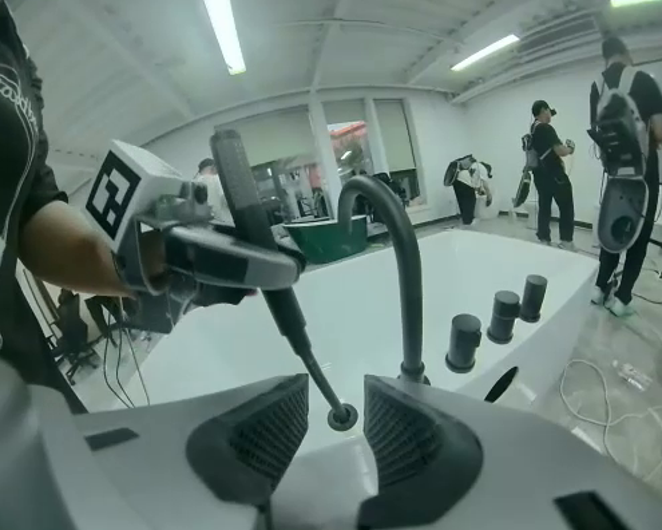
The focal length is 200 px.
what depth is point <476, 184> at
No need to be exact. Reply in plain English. 280 cm, roughly.
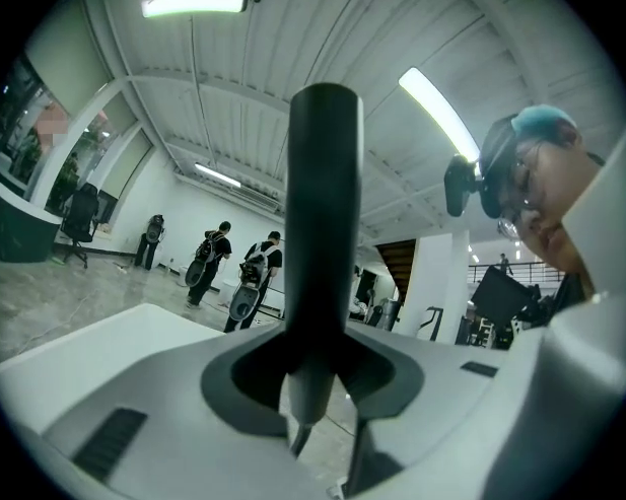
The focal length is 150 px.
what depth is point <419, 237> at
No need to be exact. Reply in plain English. 260 cm, roughly.
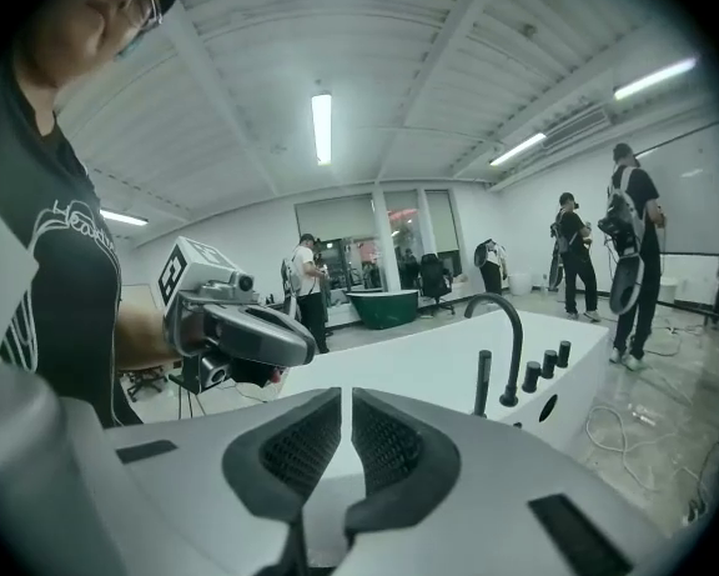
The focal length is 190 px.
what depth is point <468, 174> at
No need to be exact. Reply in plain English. 341 cm, roughly.
